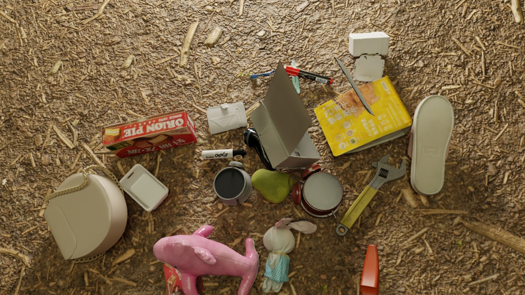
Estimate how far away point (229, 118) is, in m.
1.093
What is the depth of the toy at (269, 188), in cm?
100.9
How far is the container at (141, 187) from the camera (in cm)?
103.9
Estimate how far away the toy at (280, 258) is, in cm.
94.0
